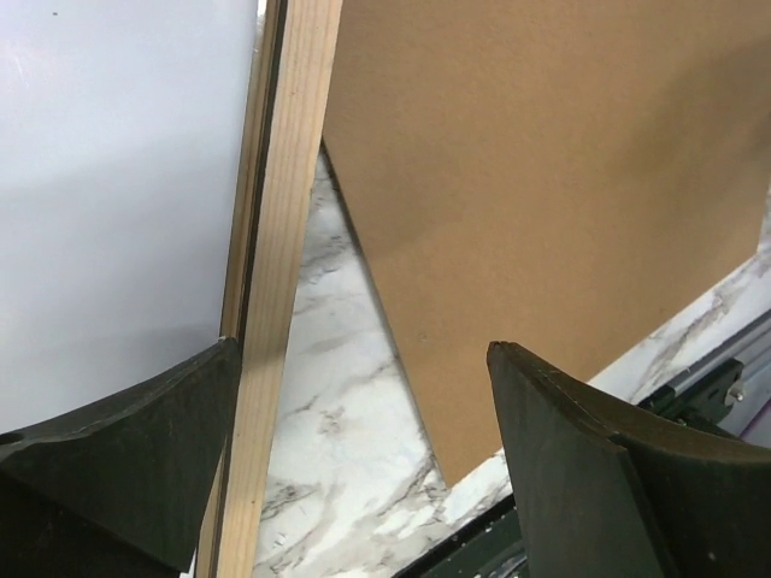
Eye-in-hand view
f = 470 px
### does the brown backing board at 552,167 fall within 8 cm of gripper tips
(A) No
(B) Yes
A

